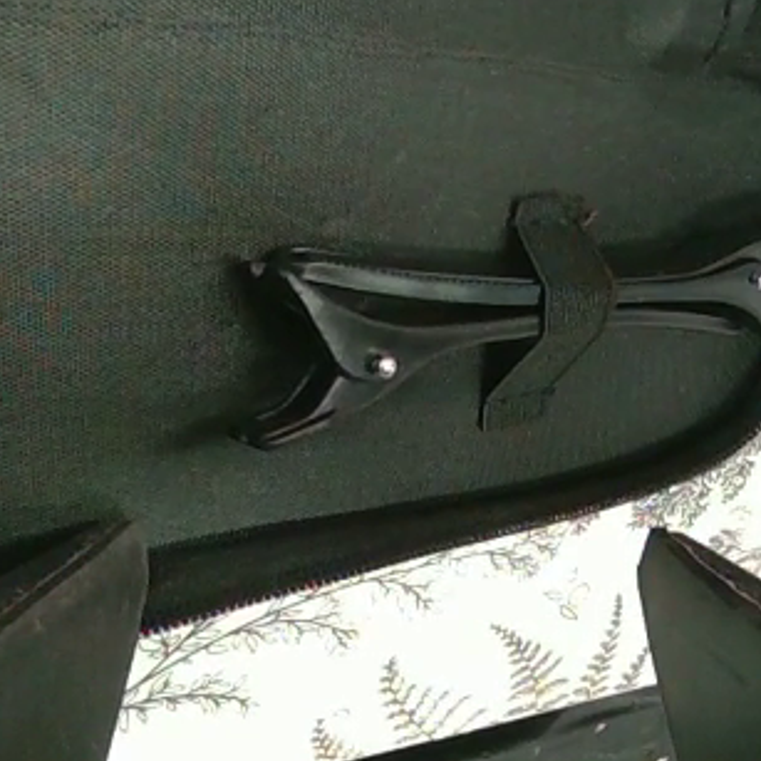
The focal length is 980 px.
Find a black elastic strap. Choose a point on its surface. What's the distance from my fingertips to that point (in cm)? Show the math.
Where the fingertips would meet: pixel (390, 548), depth ≈ 14.9 cm
Black elastic strap: pixel (549, 221), depth ≈ 16.9 cm
Ahead = object depth − fingertip depth = 16.9 − 14.9 = 2.0 cm
Right of the fingertips ≈ 2.7 cm
Down from the fingertips ≈ -5.4 cm
Straight-line distance = √(ahead² + right² + down²) = √(2.0² + 2.7² + (-5.4)²) = 6.4 cm
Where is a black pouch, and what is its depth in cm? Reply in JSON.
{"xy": [311, 199], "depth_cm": 14.8}
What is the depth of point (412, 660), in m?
0.22
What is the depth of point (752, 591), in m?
0.11
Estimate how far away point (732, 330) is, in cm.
19.7
